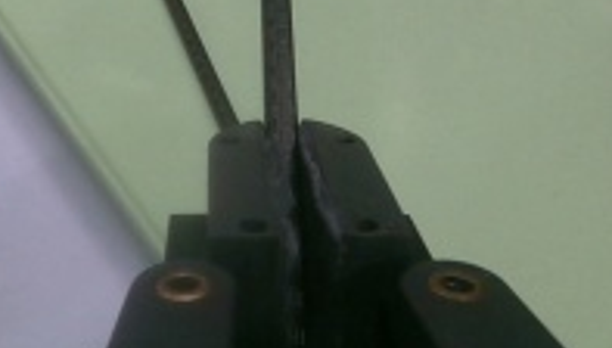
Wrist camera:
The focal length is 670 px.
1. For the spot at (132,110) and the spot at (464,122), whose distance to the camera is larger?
The spot at (464,122).
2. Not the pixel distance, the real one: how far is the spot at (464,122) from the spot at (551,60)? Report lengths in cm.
6 cm.
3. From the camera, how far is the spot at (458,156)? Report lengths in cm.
22 cm.
